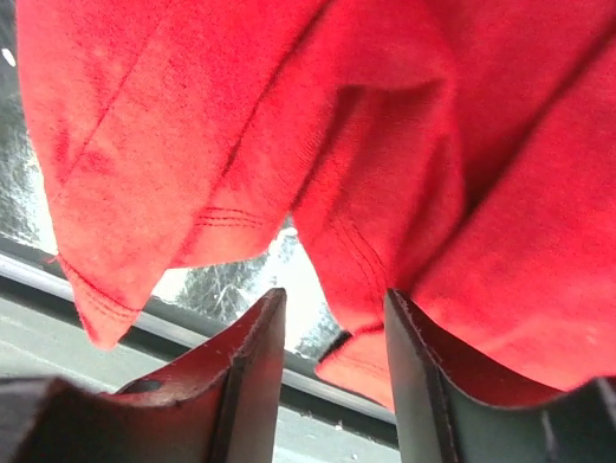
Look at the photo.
The segment joining the spot at (413, 456) and the shirt near (548, 188) has a length of 7.8 centimetres.
The depth of the shirt near (548, 188) is 12.1 centimetres.
As for the spot at (413, 456) and the spot at (565, 251), the farther away is the spot at (565, 251).
Along the camera's viewing axis, the spot at (594, 45) is 10.2 centimetres out.
Relative to the camera, the spot at (453, 201) sits at a depth of 13.1 centimetres.
The z-distance from the camera to the spot at (394, 242) is 14.2 centimetres.
Of the spot at (183, 370) and the spot at (28, 277), the camera is closer to the spot at (183, 370).
